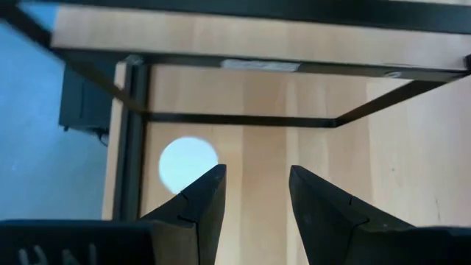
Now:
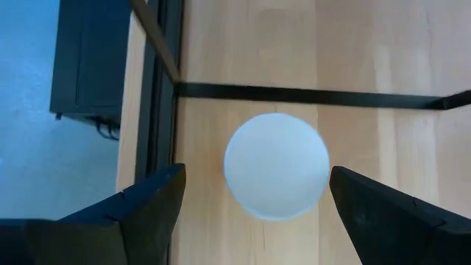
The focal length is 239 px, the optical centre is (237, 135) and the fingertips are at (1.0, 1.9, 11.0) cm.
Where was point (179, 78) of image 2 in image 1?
[146, 110]
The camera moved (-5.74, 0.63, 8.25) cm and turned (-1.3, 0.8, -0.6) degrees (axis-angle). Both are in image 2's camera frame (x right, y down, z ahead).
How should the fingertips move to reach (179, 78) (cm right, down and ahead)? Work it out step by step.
Same point in image 1: (146, 110)
Lens distortion: small
Without the rotation = (146, 110) rotated by (1.3, -0.8, 0.6) degrees = (142, 103)
Disparity in x = 142 − 179 = -37 px
Pixels from centre = 142 − 237 = -95 px
Depth = (focal length × move right − pixels from centre × move ahead) / disparity = (239 × (-5.74) − (-95) × 8.25) / (-37) = (-1371.86 − (-783.75)) / (-37) = -588.11 / (-37) = 15.9 cm
Right of the camera = (x − centre x) × depth / focal length = (179 − 237) × 15.9 / 239 = -3.9 cm
Down from the camera = (y − centre y) × depth / focal length = (78 − 135) × 15.9 / 239 = -3.8 cm
Offset = (right, down, depth) − fingertips = (-3.9, -3.8, 15.9) − (1.0, 1.9, 11.0) = (-4.9, -5.7, 4.9) cm
Between the fingers? no
